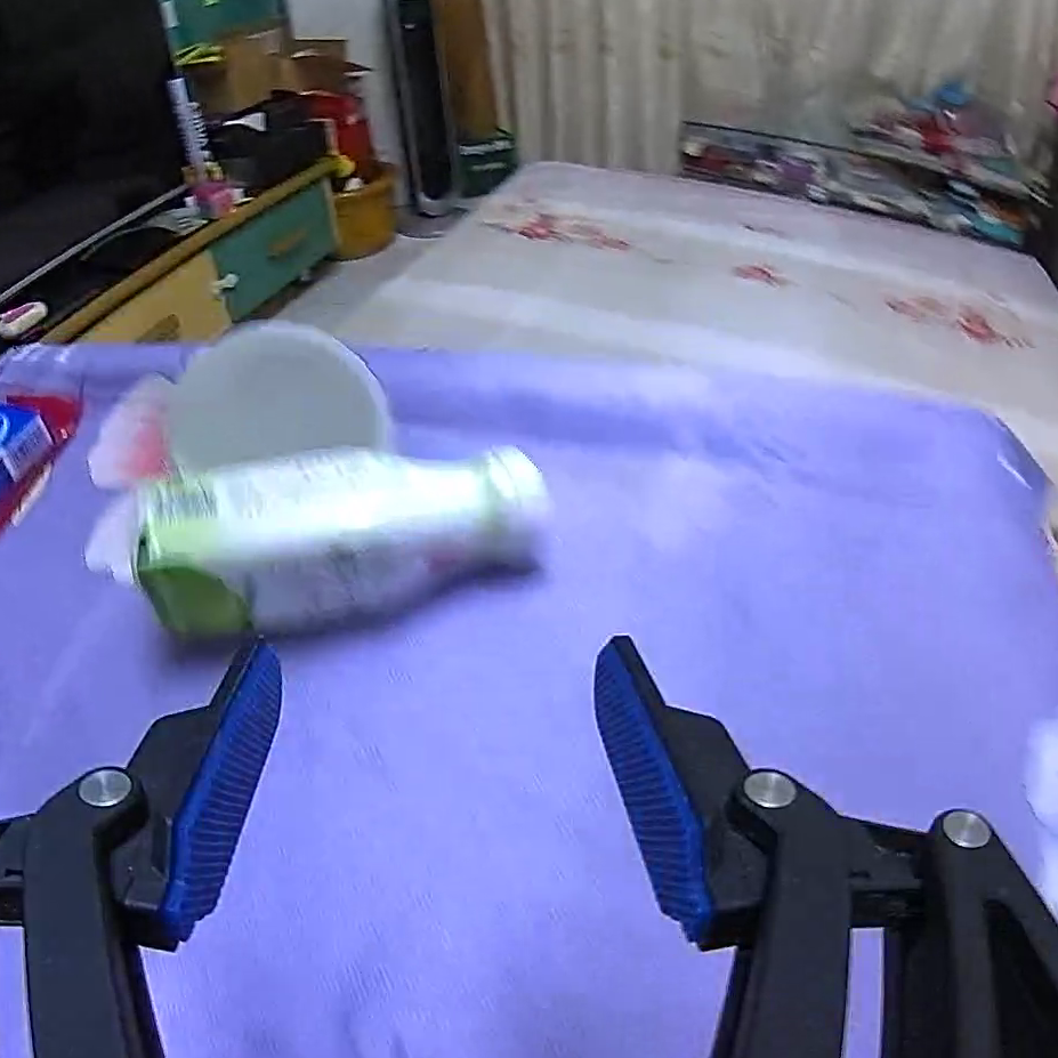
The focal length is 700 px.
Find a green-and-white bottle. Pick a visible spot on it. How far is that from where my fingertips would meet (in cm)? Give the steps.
Where the fingertips would meet: at (441, 674), depth ≈ 12.9 cm
Green-and-white bottle: at (305, 539), depth ≈ 23.6 cm
Forward = object depth - fingertip depth = 23.6 - 12.9 = 10.7 cm
Right of the fingertips ≈ -4.5 cm
Down from the fingertips ≈ -1.7 cm
Straight-line distance = √(forward² + right² + down²) = √(10.7² + (-4.5)² + (-1.7)²) = 11.7 cm
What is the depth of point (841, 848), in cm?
6.1
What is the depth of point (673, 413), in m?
0.303
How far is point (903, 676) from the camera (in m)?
0.205
